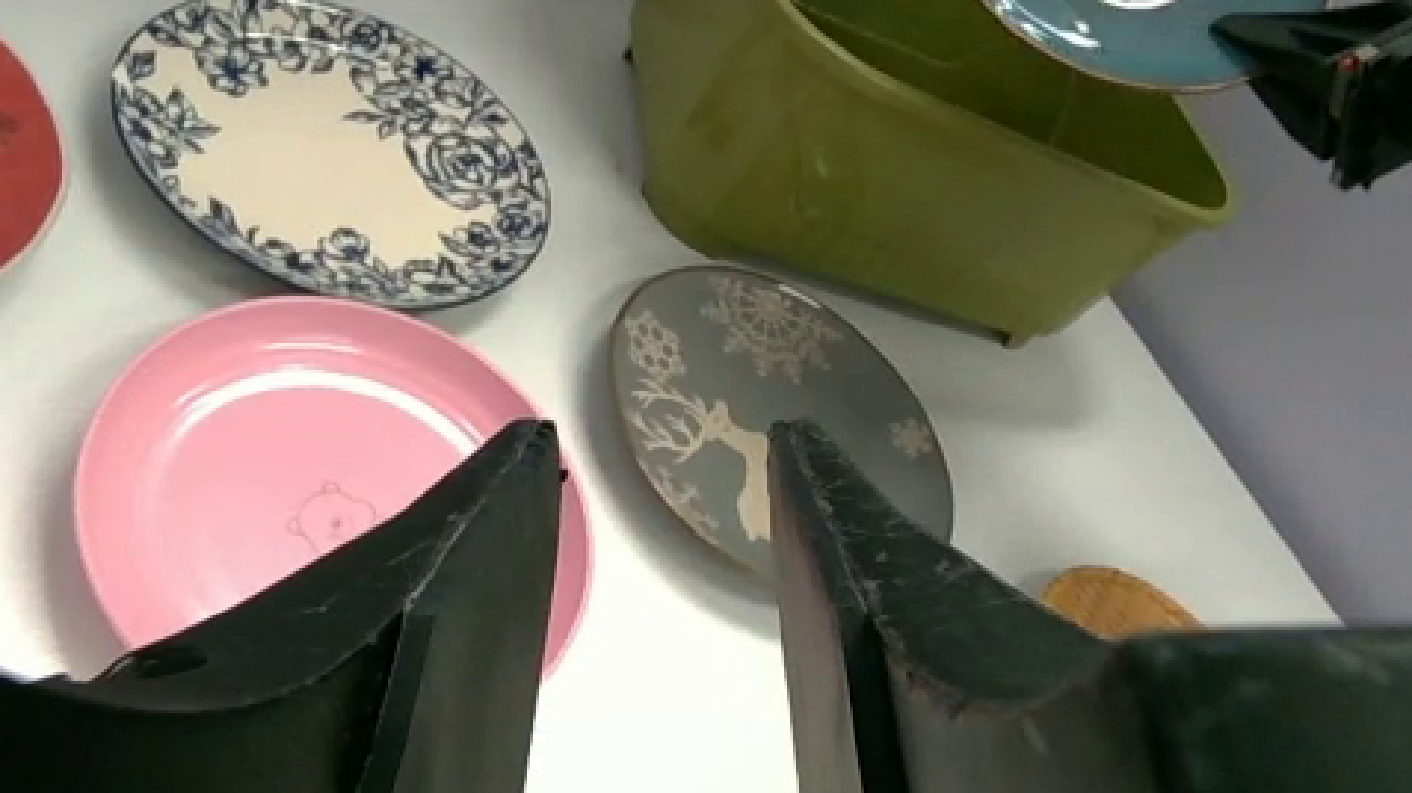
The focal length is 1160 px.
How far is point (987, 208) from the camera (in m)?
0.673
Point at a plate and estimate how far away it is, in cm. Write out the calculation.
Position in the image: (285, 421)
Opposite edges: (77, 539), (443, 332)
Span in the image = √((443 − 77)² + (539 − 332)²) = 420 px
Real span ≈ 16.9 cm
Depth = focal length × real span / span in the image = 1160 × 16.9 / 420 = 46.7 cm
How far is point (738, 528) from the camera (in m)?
0.556
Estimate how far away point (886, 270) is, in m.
0.721
